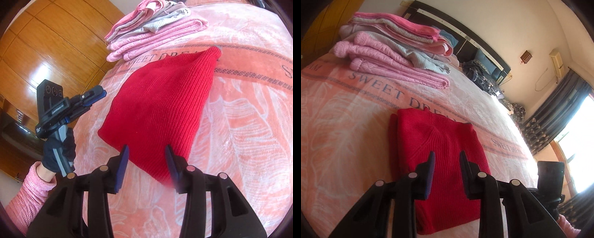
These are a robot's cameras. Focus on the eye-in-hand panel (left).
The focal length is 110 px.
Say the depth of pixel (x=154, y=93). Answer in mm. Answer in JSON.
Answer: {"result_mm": 199}
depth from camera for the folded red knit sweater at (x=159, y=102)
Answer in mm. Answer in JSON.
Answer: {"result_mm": 176}
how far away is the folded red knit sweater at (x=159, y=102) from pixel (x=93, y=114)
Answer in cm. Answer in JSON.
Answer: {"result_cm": 35.7}
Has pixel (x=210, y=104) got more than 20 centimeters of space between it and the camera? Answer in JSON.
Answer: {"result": false}
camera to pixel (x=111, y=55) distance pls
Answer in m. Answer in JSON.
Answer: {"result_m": 0.460}
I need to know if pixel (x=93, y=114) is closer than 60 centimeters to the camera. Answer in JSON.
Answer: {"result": true}
